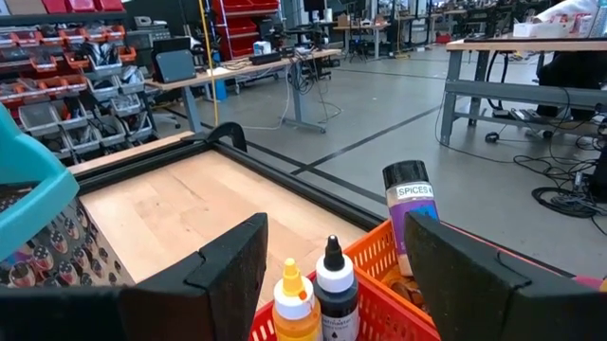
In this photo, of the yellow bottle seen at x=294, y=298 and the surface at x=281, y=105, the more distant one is the surface at x=281, y=105.
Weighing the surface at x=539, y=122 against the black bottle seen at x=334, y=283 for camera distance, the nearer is the black bottle seen at x=334, y=283.
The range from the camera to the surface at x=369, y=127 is 3.11 m.
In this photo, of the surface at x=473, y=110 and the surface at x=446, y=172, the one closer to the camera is the surface at x=446, y=172.
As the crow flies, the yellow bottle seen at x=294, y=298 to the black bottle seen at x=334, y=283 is 0.03 m.
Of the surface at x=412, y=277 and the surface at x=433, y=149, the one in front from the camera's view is the surface at x=412, y=277.
